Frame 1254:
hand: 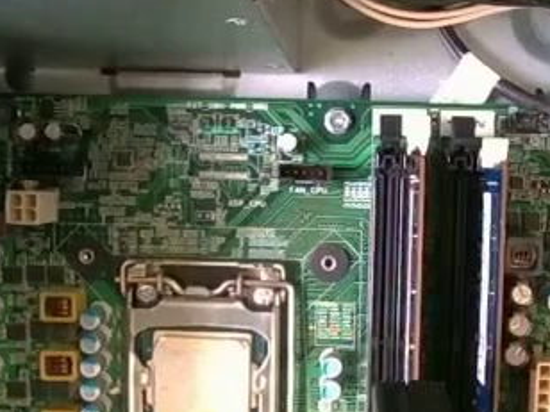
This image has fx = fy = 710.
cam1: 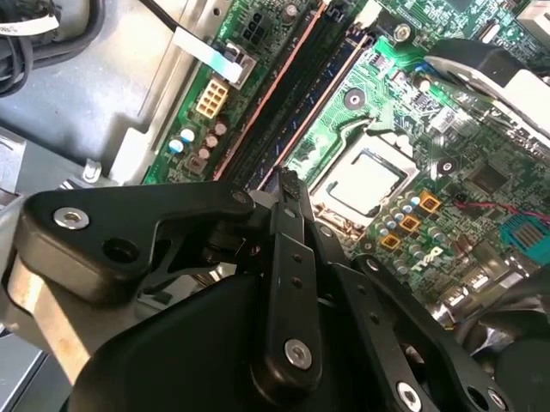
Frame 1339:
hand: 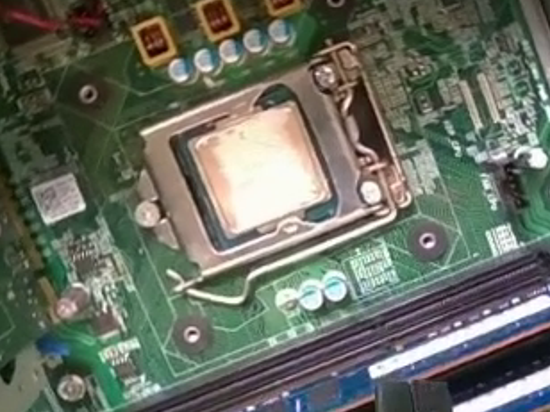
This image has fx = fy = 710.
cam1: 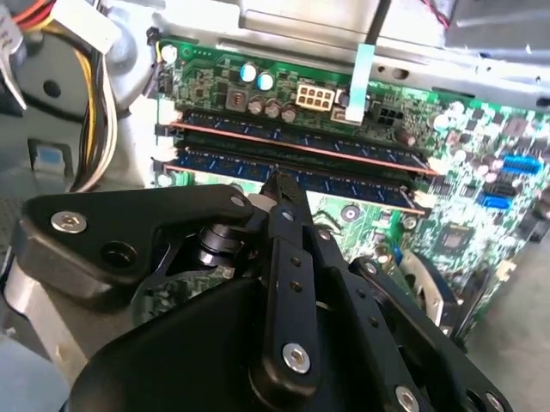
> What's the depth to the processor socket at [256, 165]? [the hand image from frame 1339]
20.2 centimetres
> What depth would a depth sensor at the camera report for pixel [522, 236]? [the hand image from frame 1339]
20.5 centimetres
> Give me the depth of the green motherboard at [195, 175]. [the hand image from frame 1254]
22.0 centimetres
